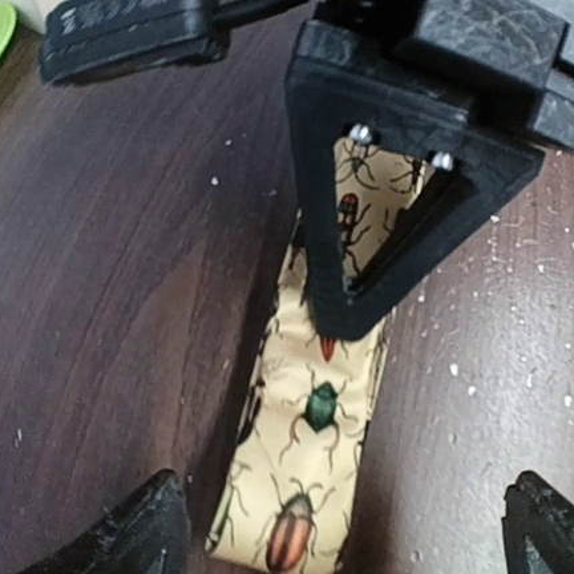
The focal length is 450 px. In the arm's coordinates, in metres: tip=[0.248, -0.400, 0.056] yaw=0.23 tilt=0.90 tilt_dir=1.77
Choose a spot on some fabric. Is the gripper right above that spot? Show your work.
Fabric: at (285, 508)
Going straight down, the gripper lands at: (343, 496)
Offset right in the image ≈ -0.015 m
Offset up in the image ≈ -0.004 m
Image right, in the arm's axes = (cos(yaw), sin(yaw)) = (cos(0.23), sin(0.23)) = (0.974, 0.228)
Image up, in the arm's axes = (-sin(yaw), cos(yaw)) = (-0.228, 0.974)
Move = offset right × image right + offset up × image up = -0.015 × (0.974, 0.228) + (-0.004) × (-0.228, 0.974) = (-0.014, -0.007) m
New position = tip + move = (0.248, -0.400) + (-0.014, -0.007) = (0.234, -0.407) m
Distance to move = √((-0.014)² + (-0.007)²) = 0.016 m
Lined up (within 0.02 m)? 0.016 < 0.02, so yes
